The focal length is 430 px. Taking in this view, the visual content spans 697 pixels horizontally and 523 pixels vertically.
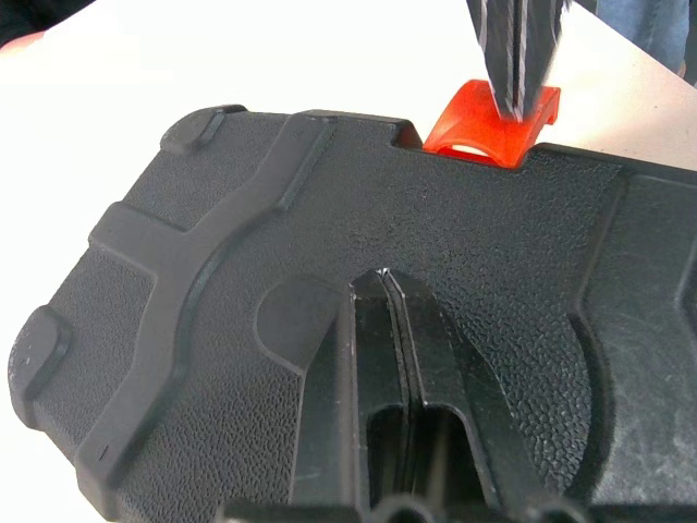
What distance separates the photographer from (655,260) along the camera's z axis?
10.0 cm

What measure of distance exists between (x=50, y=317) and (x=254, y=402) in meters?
0.105

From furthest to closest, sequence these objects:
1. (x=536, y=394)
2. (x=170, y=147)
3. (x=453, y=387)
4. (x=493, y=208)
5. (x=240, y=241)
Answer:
(x=170, y=147) > (x=240, y=241) > (x=493, y=208) > (x=536, y=394) > (x=453, y=387)

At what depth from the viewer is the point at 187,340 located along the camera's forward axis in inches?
5.17

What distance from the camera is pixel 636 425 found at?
8.4 cm

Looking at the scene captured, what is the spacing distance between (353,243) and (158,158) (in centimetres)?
11.4

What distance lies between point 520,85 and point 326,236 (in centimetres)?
6.4

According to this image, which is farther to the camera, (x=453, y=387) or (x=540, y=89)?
(x=540, y=89)

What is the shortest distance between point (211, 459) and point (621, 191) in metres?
0.124

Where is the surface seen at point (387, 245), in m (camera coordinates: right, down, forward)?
(0.011, -0.005, 0.117)

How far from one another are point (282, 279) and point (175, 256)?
0.050 m

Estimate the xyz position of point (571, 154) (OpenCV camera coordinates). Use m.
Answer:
(0.060, -0.029, 0.115)

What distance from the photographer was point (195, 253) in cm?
14.7

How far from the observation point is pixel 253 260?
13.3cm

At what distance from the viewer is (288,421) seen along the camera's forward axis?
10.3 centimetres

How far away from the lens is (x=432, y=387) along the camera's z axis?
62 mm

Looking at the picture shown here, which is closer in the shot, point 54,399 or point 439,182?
point 439,182

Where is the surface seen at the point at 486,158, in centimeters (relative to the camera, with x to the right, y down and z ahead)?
(3.9, -2.9, 12.0)

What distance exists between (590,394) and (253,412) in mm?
77

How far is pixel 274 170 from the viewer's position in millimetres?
154

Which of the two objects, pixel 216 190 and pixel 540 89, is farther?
pixel 216 190

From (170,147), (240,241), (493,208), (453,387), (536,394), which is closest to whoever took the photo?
(453,387)

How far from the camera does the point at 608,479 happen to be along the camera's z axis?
0.079 metres
